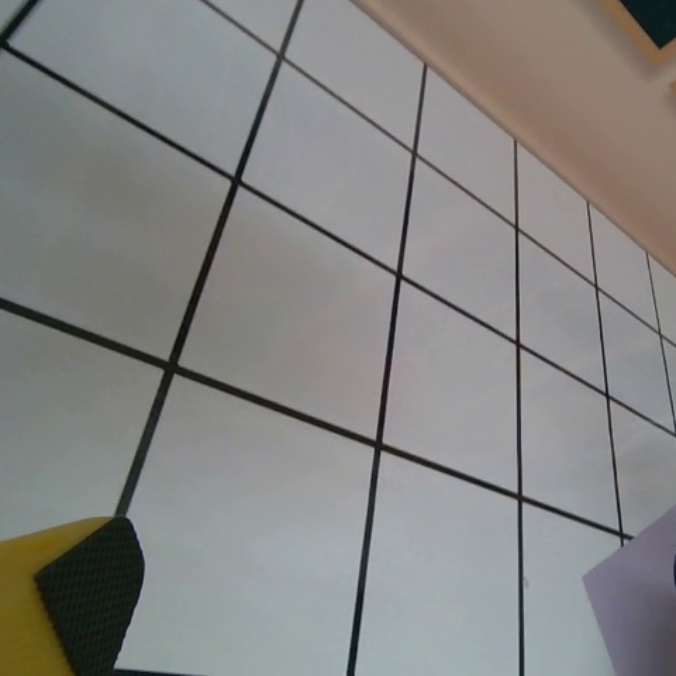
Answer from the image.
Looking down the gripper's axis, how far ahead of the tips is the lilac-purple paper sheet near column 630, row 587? 17 cm
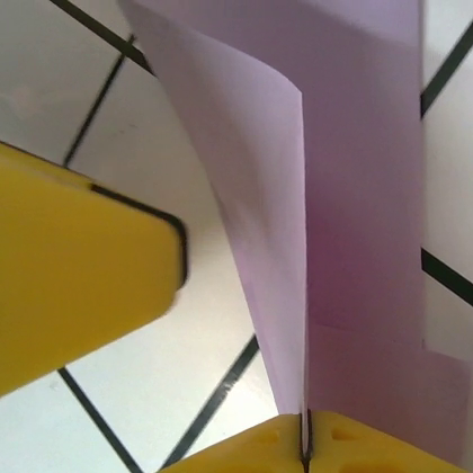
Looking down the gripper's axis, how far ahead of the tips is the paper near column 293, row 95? 6 cm
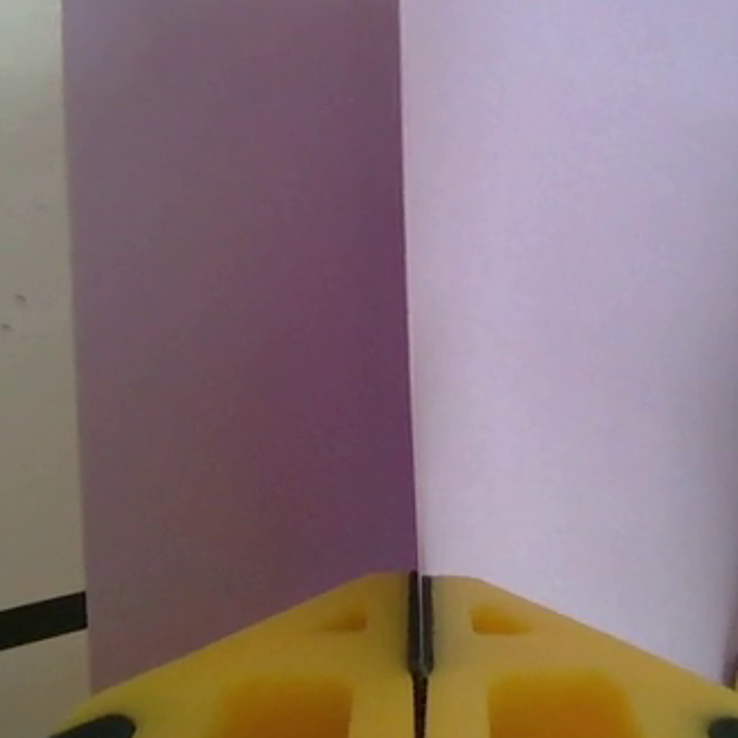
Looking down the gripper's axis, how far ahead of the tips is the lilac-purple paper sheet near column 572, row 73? 6 cm
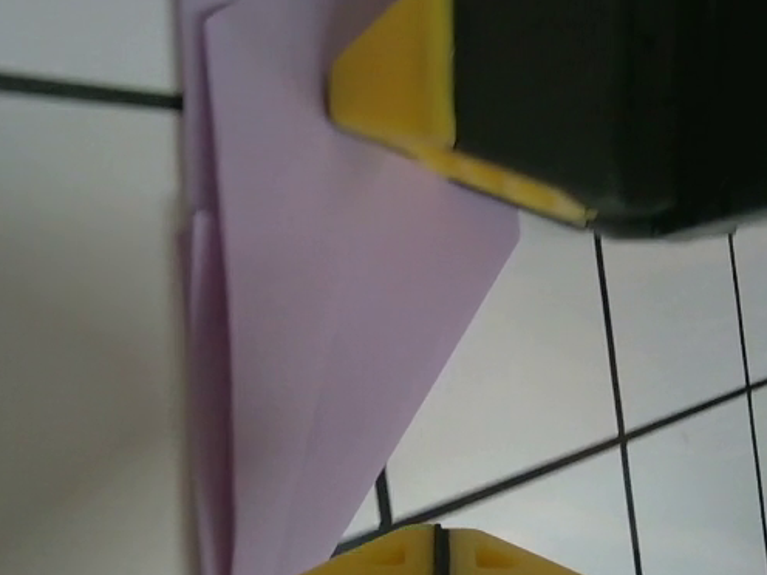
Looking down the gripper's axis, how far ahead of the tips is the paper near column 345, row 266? 7 cm
